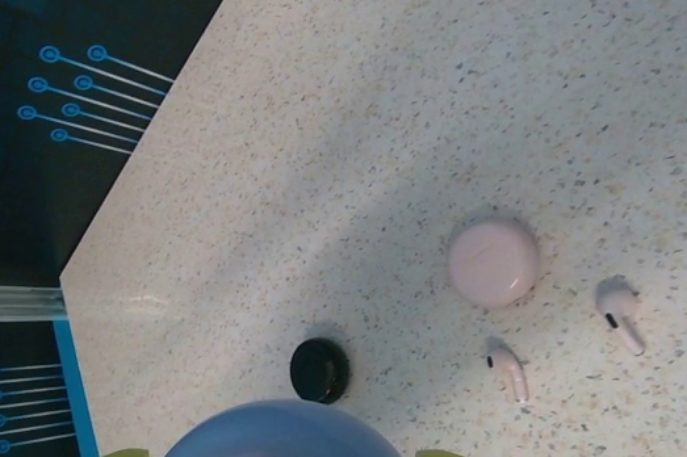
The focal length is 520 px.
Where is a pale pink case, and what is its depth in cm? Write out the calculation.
Location: (494, 261)
Edge pixels: (493, 214), (493, 307)
Apparent size = 307 - 214 = 93 px
Actual size ~ 5.1 cm
Depth = focal length * actual size / apparent size = 520 * 5.1 / 93 = 28.5 cm
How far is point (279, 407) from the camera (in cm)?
8.6
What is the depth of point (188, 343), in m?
0.52
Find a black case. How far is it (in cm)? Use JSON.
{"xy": [319, 370], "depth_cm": 36.6}
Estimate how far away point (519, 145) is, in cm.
28.6
